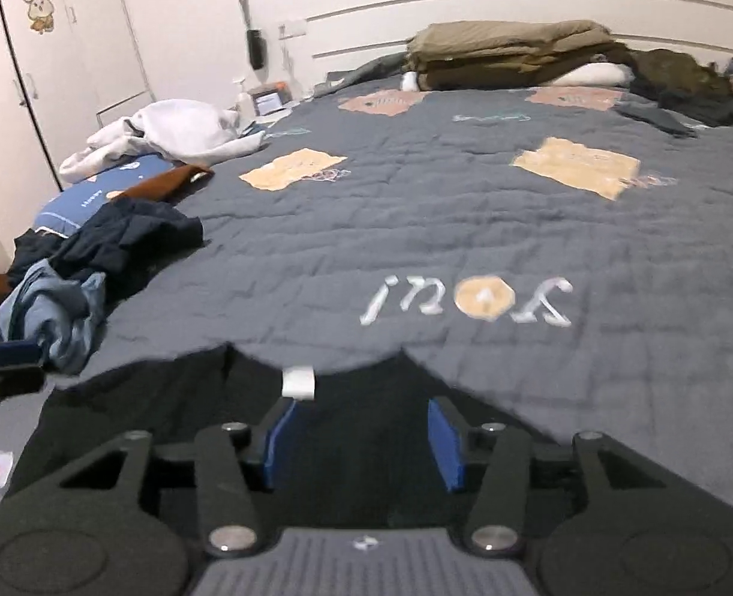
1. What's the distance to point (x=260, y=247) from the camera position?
0.60 meters
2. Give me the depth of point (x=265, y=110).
1.76 meters
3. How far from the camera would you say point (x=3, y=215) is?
1.49 meters
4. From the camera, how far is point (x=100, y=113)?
1.89 meters
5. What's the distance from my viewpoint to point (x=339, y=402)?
0.34 meters
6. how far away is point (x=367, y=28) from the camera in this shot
1.51 meters
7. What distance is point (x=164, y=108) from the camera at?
1.11 meters
